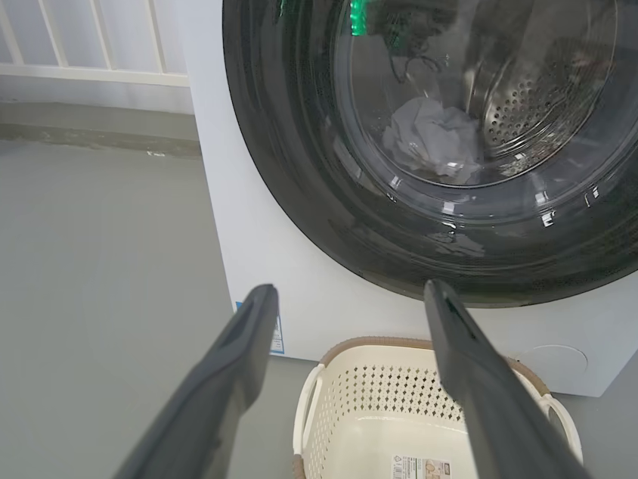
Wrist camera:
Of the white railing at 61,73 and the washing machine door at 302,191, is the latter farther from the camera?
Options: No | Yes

No

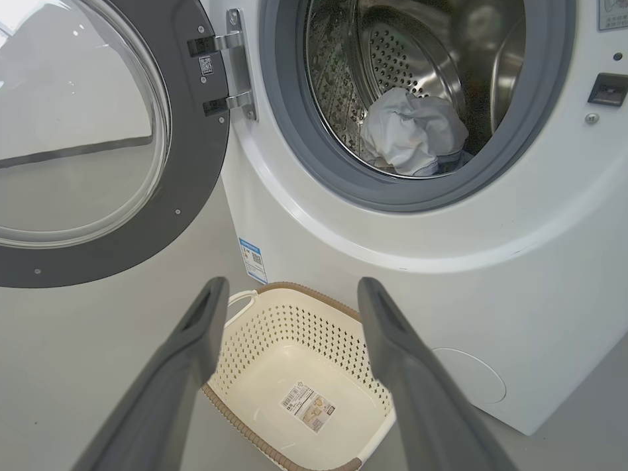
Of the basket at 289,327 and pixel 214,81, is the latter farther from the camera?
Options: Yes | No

No

